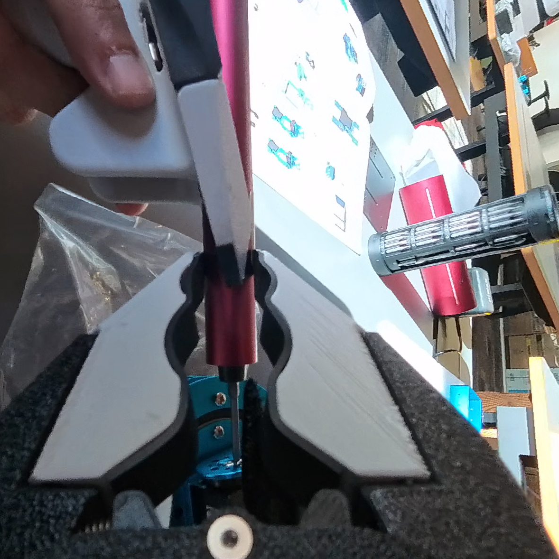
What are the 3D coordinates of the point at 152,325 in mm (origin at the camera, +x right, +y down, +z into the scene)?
(-33, 12, 93)

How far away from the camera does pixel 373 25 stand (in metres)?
0.981

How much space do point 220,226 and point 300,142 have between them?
31.6 cm

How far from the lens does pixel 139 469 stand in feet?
0.202

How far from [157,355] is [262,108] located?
34.0 cm

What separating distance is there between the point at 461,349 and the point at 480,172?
3710 millimetres

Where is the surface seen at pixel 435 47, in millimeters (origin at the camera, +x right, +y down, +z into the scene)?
(349, -537, 966)

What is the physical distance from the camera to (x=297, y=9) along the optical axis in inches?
17.44

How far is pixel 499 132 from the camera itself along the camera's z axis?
197.2 centimetres

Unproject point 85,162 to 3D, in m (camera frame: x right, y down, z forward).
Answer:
(-0.064, -0.038, 0.118)

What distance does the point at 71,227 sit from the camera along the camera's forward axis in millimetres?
207

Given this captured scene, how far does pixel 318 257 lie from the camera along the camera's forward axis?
1.317ft

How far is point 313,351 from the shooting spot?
0.294ft

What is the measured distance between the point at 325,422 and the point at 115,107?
11.4 cm

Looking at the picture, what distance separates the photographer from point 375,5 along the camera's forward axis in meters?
0.941

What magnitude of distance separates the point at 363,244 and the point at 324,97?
0.583 ft

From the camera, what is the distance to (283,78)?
1.332 feet
